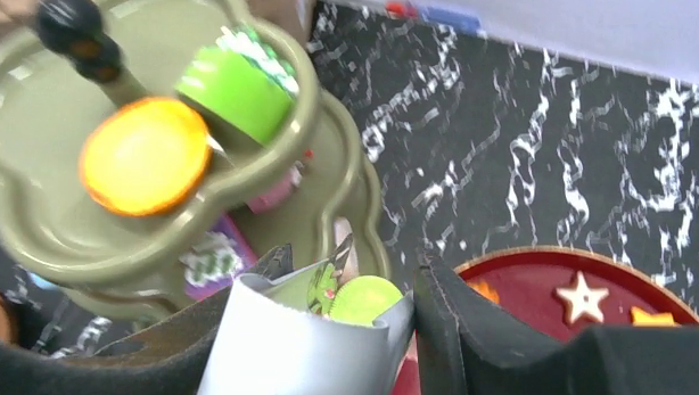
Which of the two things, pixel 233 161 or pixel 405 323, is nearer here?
pixel 405 323

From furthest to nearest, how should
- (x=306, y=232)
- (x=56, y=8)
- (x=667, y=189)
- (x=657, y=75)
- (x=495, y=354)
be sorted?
1. (x=657, y=75)
2. (x=667, y=189)
3. (x=306, y=232)
4. (x=56, y=8)
5. (x=495, y=354)

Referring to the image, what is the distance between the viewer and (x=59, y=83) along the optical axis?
30.0cm

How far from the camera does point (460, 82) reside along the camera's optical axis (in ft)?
1.82

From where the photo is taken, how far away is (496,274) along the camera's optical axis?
45.2 centimetres

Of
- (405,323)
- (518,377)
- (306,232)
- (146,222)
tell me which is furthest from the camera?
(306,232)

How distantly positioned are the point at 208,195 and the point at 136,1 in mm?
161

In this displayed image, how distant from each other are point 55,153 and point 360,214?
26.8 centimetres

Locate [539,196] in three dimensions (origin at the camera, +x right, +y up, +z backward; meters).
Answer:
(0.190, 0.001, -0.484)

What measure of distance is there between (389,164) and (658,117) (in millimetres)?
288

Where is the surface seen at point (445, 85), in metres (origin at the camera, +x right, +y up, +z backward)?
(0.110, 0.127, -0.557)

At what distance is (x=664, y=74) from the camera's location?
1.702 feet

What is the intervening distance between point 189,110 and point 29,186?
0.10 meters

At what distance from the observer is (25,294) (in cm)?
52.6

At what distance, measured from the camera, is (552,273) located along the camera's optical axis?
44.6cm

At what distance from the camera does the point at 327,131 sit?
1.295 feet

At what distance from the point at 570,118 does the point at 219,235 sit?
0.39 metres

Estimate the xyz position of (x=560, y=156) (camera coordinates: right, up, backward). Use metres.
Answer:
(0.219, 0.042, -0.498)

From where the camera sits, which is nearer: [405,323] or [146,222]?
[405,323]

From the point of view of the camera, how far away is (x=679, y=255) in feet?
1.44

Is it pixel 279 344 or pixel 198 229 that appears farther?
pixel 198 229

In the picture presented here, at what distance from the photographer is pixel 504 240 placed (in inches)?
18.52

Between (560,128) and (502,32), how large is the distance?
0.14 meters
